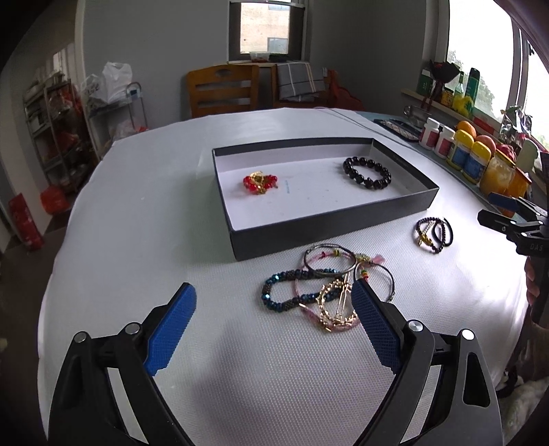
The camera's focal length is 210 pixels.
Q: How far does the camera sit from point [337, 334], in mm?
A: 146 mm
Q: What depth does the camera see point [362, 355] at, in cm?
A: 13.2 cm
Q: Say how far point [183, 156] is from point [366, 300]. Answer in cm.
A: 37.4 cm
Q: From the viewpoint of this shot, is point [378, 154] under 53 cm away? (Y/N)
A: Y
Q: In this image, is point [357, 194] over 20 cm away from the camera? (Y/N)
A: Y
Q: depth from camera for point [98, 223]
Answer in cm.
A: 22.2 cm
